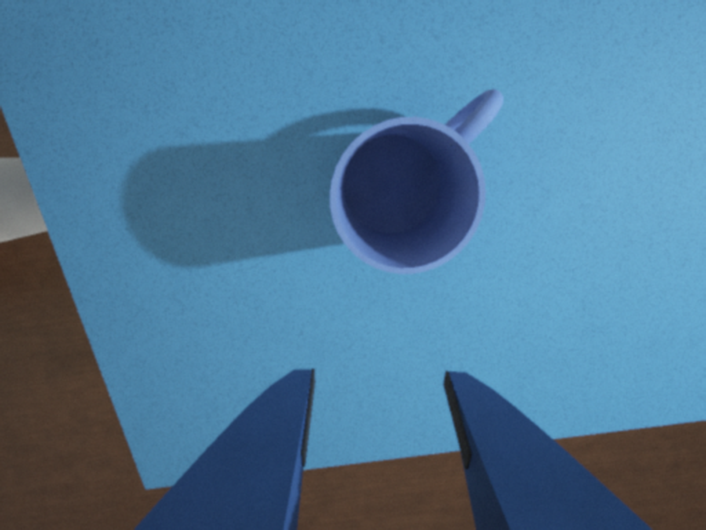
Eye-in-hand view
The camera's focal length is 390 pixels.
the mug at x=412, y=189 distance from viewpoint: 27cm.
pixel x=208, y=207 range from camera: 28cm.
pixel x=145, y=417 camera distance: 33cm.
